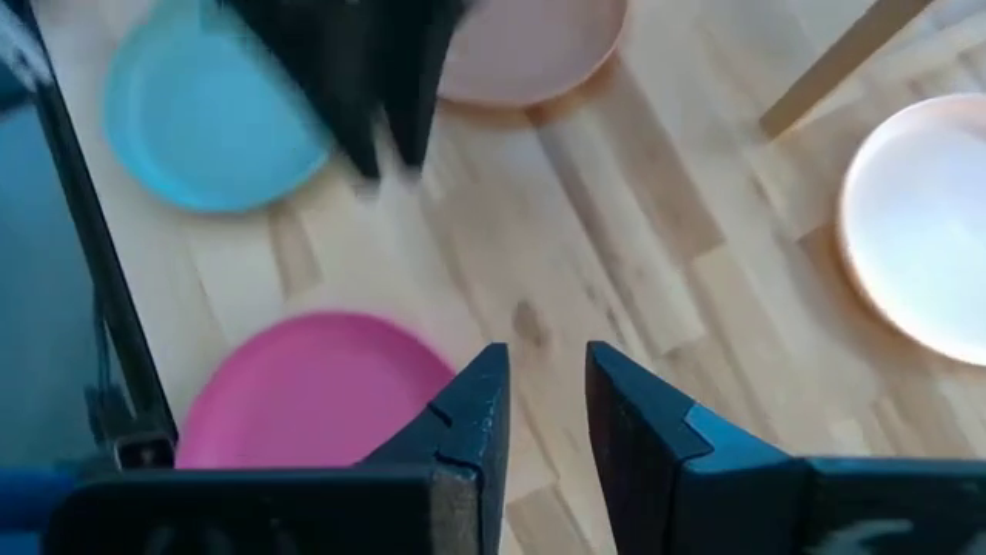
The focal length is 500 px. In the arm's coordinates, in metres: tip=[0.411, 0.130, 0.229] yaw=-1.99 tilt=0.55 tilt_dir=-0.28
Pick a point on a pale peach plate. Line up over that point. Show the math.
Pale peach plate: pixel (912, 202)
Where the gripper would land: (545, 369)
Offset right in the image: about 0.263 m
Offset up in the image: about 0.118 m
Image right, in the arm's axes = (cos(yaw), sin(yaw)) = (cos(-1.99), sin(-1.99)) = (-0.407, -0.913)
Image up, in the arm's axes = (-sin(yaw), cos(yaw)) = (0.913, -0.407)
Move = offset right * image right + offset up * image up = 0.263 * (-0.407, -0.913) + 0.118 * (0.913, -0.407) = (0.001, -0.288) m
Goal = tip + move = (0.411, 0.130) + (0.001, -0.288) = (0.412, -0.158) m
Length of the move = sqrt(0.001^2 + (-0.288)^2) = 0.288 m
Lined up before moving (within 0.02 m)? 0.288 >= 0.02, so no
